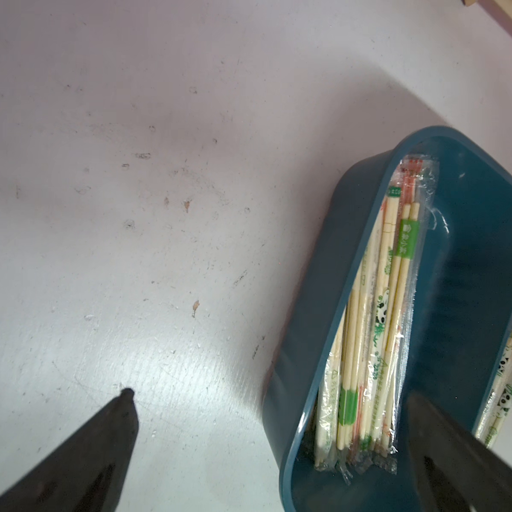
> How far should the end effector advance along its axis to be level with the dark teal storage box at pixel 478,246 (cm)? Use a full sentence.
For the fingertips to be even with the dark teal storage box at pixel 478,246, the arm must advance 16.4 centimeters.
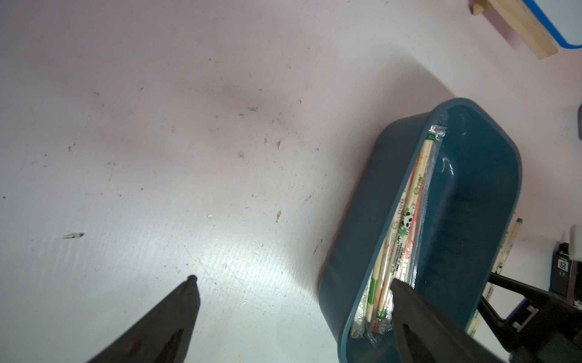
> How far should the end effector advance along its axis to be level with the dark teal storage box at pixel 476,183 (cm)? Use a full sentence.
For the fingertips to be even with the dark teal storage box at pixel 476,183, the arm must advance 15.5 centimeters.
